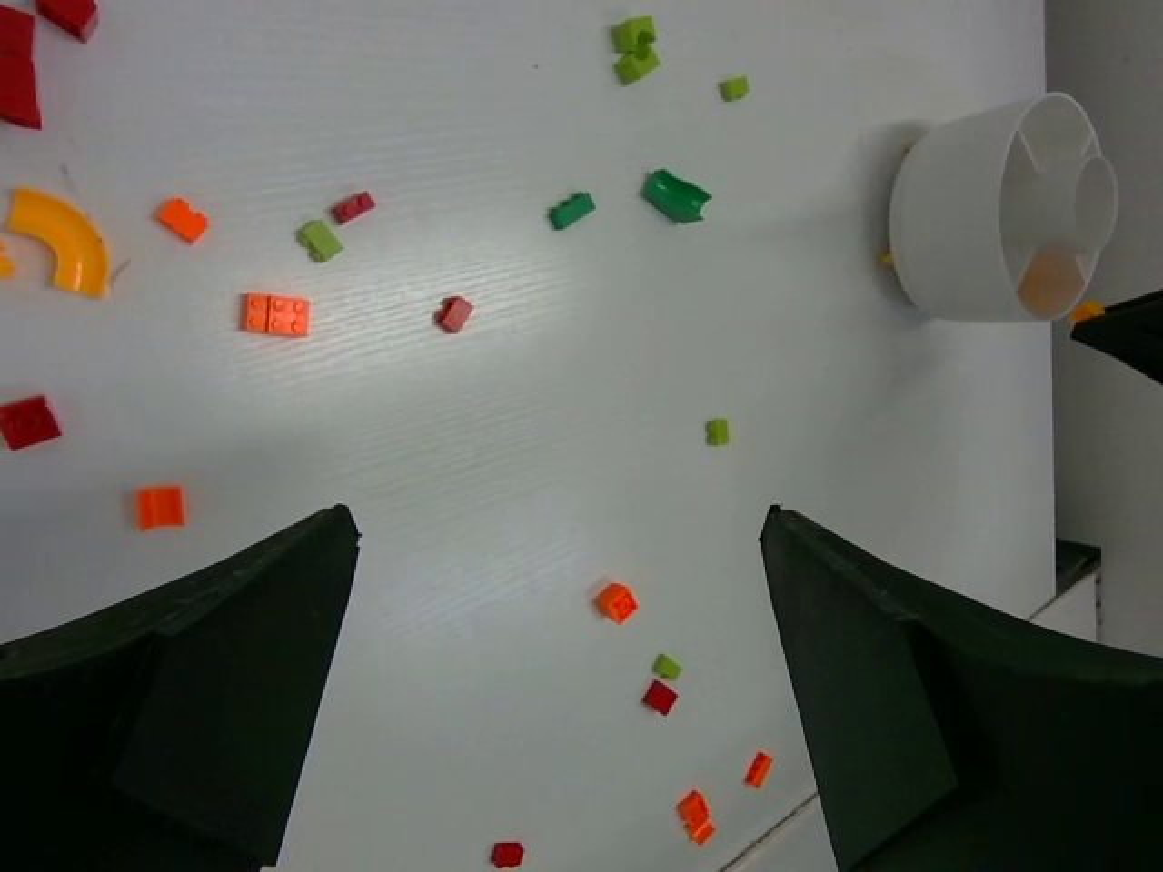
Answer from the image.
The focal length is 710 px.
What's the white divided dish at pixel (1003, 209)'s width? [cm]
~14.5 cm
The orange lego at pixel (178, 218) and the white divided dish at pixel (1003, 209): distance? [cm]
~49.0 cm
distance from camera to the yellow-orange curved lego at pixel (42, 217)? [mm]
~256 mm
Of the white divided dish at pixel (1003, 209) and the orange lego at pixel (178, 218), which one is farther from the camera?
the white divided dish
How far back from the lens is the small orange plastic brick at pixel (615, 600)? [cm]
~41.0 cm
